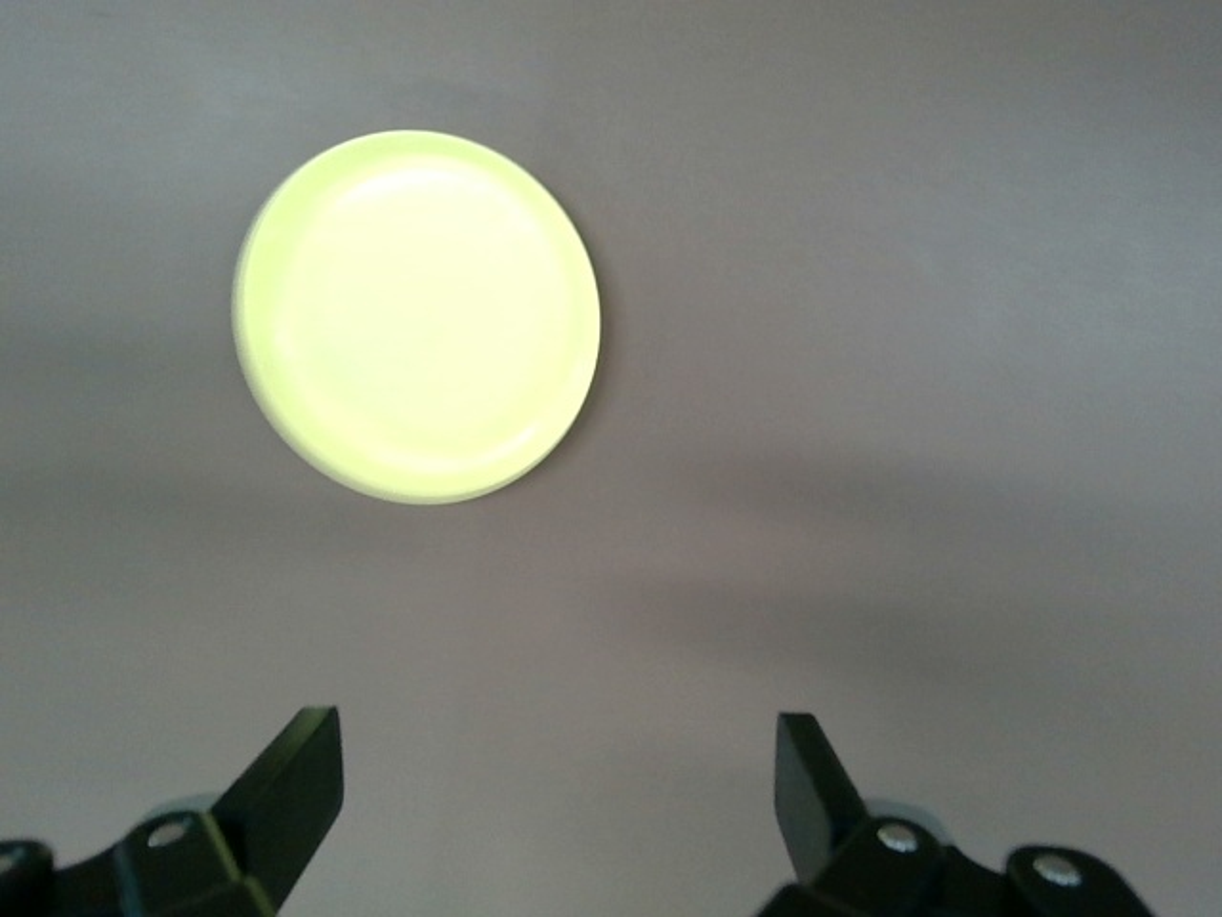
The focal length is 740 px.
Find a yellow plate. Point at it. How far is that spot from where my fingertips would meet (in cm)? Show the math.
Where the fingertips would meet: at (567, 730), depth ≈ 16.4 cm
Yellow plate: at (417, 295), depth ≈ 38.5 cm
Forward = object depth - fingertip depth = 38.5 - 16.4 = 22.1 cm
Right of the fingertips ≈ -9.3 cm
Down from the fingertips ≈ -14.7 cm
Straight-line distance = √(forward² + right² + down²) = √(22.1² + (-9.3)² + (-14.7)²) = 28.1 cm
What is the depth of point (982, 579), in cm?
42.4
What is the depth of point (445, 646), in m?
0.434
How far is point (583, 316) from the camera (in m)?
0.383
